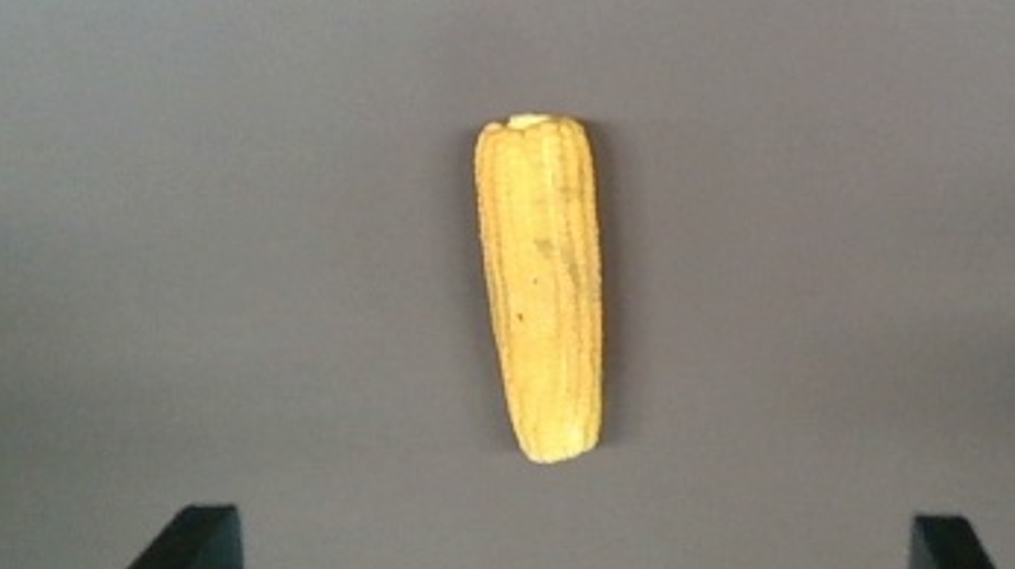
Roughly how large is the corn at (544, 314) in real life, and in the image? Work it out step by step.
Actual size ≈ 15.4 cm
Edge pixels: (530, 114), (555, 460)
Apparent size = √((555 - 530)² + (460 - 114)²) = 347 px
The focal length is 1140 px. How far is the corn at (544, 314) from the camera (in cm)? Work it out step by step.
Distance = focal length · actual size / apparent size = 1140 · 15.4 / 347 = 50.6 cm
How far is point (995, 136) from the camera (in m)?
0.517
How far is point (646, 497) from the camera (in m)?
0.544
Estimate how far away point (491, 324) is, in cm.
53.3
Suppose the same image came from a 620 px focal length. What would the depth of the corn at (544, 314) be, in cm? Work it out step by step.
Distance = focal length · actual size / apparent size = 620 · 15.4 / 347 = 27.5 cm
